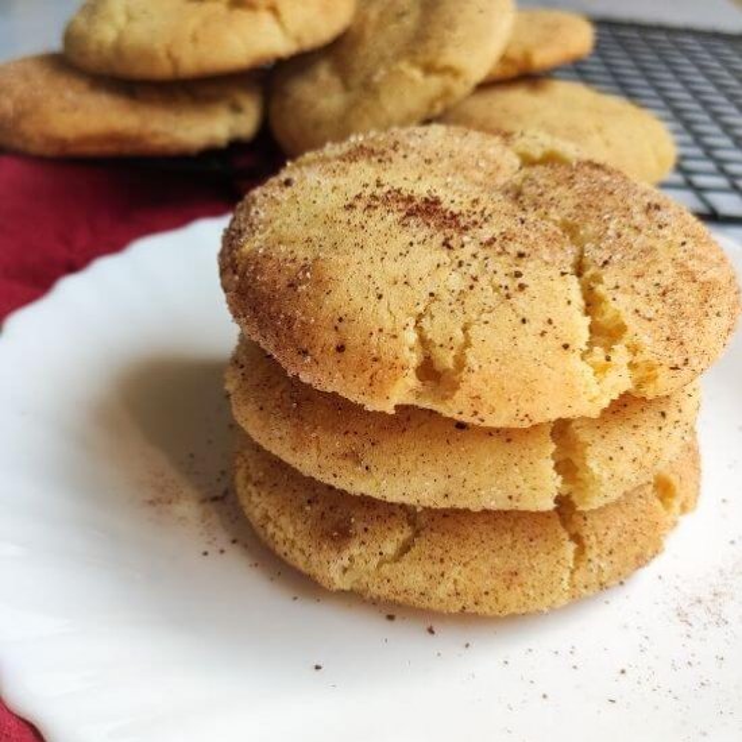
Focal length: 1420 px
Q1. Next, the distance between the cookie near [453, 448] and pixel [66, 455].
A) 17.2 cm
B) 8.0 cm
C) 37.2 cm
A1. B

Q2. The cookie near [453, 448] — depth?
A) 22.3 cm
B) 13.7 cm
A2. A

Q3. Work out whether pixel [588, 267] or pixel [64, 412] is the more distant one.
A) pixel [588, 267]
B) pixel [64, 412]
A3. B

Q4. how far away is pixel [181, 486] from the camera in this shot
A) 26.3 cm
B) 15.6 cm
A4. A

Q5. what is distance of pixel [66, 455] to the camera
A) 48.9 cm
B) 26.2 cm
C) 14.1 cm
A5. B

